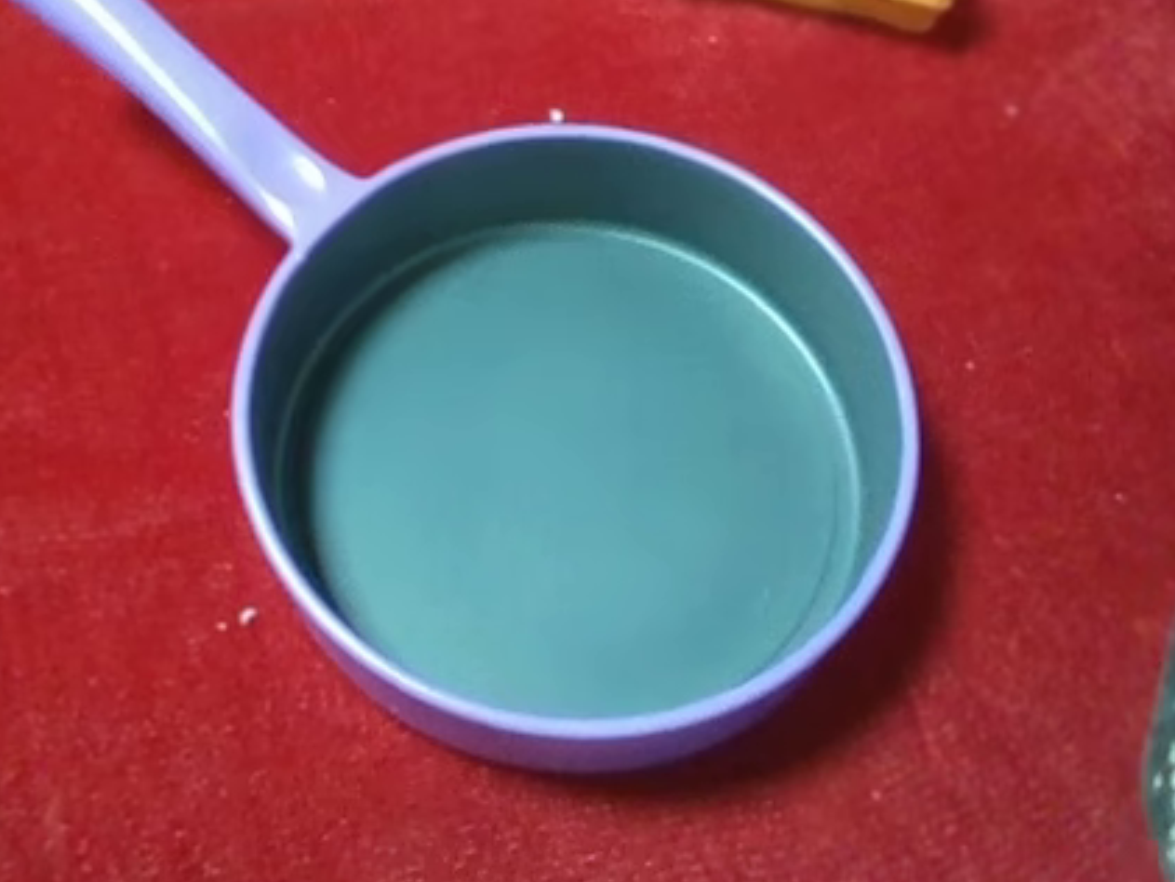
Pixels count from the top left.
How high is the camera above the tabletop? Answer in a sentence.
It's 14.0 inches up.
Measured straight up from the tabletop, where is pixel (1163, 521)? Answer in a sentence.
It's 0.0 inches up.
